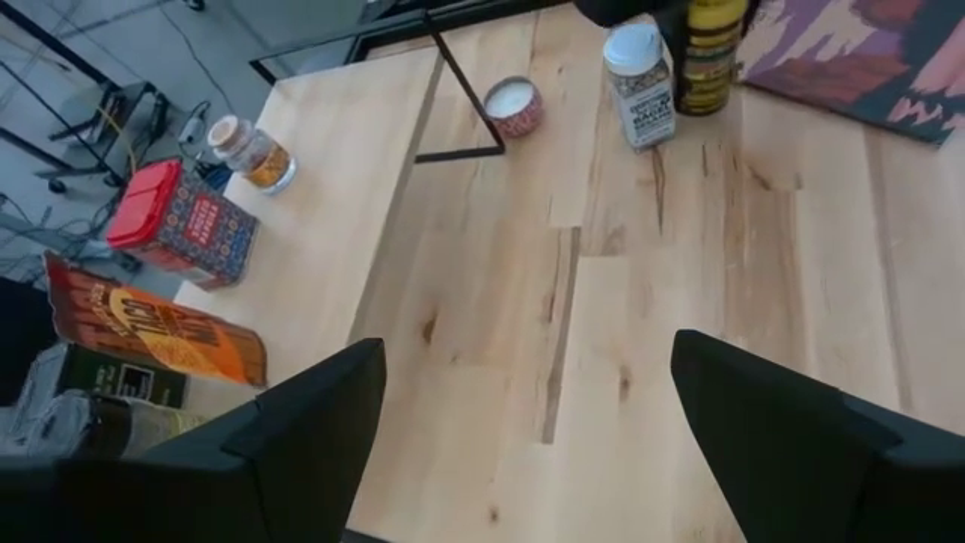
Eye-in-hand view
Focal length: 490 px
For the TCP to aim directly at the tan-lidded jar at [246, 148], the required in-plane correction is 20.0 cm left and 2.0 cm up.
Measured in the wrist cam image, the white-lidded jar at [641, 83]'s vertical distance from the end effector's aim line is 6.8 cm up.
The lid at [142, 208] is located 33.7 cm from the end effector's fingertips.
From the lens, the tan-lidded jar at [246, 148] is about 38.1 cm away.
To bring the tool in line with the white-lidded jar at [641, 83], nudge it right.
Along the gripper's pointing direction, the white-lidded jar at [641, 83] lies ahead of the fingertips by 32.7 cm.
